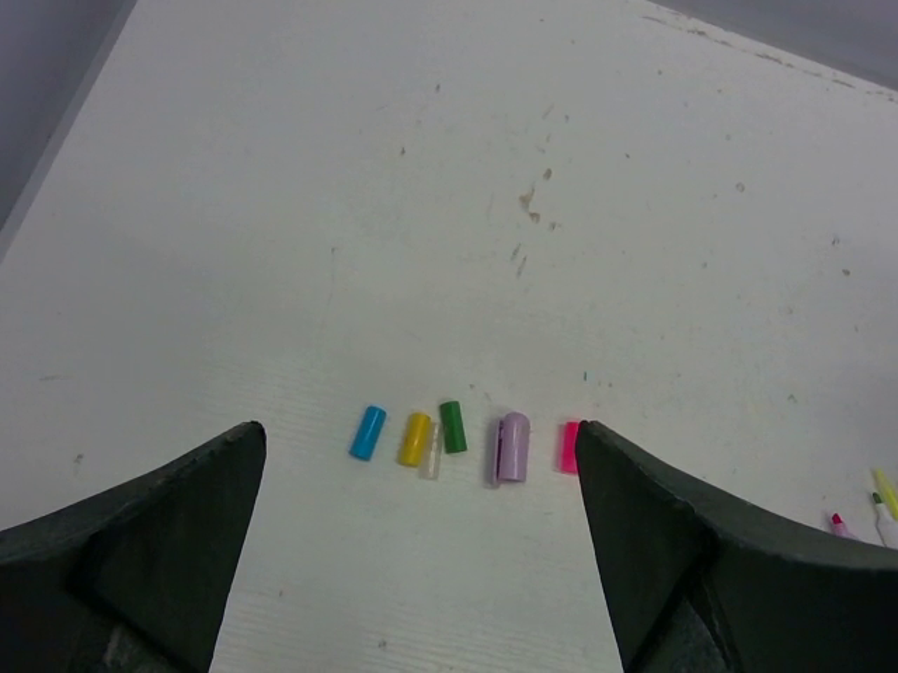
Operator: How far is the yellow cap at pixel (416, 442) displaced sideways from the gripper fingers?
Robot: Left: 0.6 in
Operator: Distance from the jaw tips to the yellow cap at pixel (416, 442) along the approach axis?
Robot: 3.5 in
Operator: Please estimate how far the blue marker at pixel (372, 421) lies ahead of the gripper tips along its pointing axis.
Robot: 3.8 in
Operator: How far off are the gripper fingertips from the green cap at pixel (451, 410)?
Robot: 7.2 in
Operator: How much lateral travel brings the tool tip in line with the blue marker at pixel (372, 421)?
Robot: Left: 1.6 in
